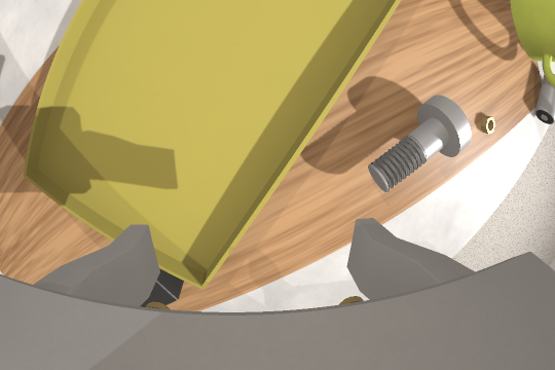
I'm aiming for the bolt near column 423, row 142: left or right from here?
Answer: right
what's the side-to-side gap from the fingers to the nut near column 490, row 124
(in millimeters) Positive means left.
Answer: -194
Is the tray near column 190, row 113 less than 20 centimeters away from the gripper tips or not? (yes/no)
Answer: Yes
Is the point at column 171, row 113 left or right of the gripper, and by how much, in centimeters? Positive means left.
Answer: +4.5
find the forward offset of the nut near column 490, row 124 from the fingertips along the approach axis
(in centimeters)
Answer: 6.0
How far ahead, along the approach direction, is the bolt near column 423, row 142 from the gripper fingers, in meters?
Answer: 0.036
